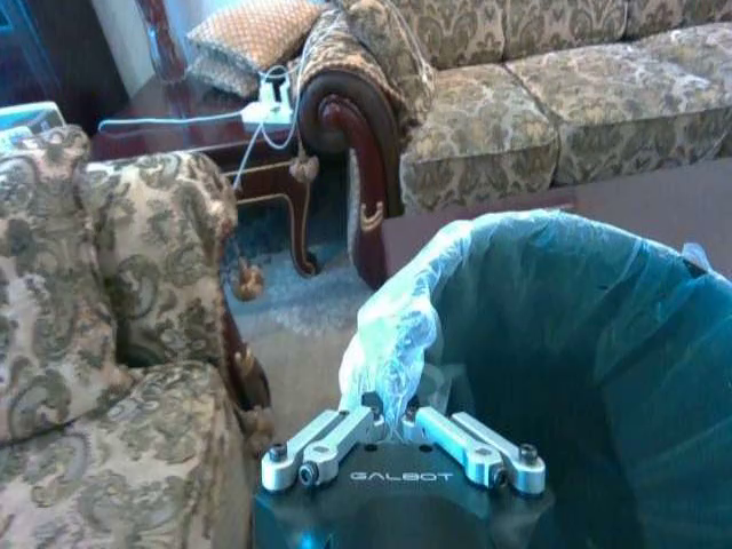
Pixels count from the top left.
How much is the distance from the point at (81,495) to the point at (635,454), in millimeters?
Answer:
approx. 755 mm
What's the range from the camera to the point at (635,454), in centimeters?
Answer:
approx. 24.3 cm
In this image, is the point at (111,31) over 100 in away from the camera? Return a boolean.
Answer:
false
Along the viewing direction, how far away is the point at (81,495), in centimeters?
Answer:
approx. 59.5 cm
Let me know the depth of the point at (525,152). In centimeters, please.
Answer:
approx. 122.2 cm
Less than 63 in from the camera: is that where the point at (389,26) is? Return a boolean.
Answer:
true
